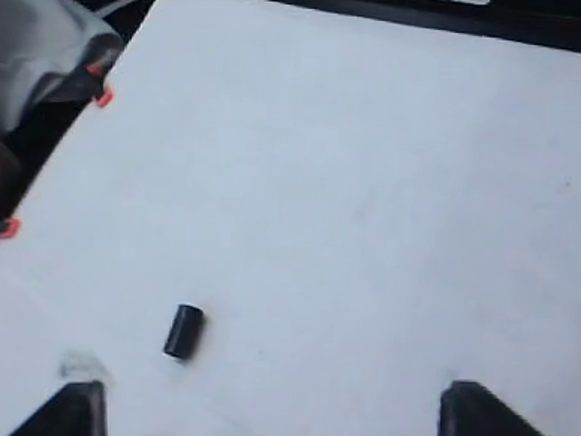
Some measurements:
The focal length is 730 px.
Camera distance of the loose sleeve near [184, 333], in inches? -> ~19.4 in
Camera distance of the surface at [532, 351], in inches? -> ~15.2 in
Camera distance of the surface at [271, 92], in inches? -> ~22.7 in
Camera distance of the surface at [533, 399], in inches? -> ~14.7 in
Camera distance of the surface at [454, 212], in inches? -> ~17.5 in
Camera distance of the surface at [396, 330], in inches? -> ~16.9 in
